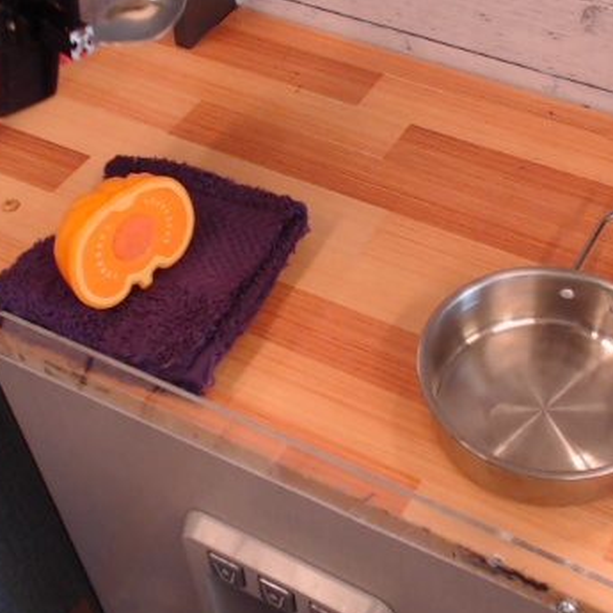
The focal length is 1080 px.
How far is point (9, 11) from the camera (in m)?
0.380
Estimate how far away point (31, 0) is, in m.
0.385
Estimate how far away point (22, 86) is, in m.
0.411
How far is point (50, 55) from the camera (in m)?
0.414
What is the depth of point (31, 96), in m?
0.417
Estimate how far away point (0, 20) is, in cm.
38.0
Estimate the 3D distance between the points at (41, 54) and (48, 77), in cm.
1.1
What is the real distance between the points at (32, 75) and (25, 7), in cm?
3.5
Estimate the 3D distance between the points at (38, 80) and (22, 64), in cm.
1.1
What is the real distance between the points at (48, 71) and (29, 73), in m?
0.009
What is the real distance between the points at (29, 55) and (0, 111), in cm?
2.4
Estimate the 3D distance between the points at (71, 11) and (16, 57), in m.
0.032
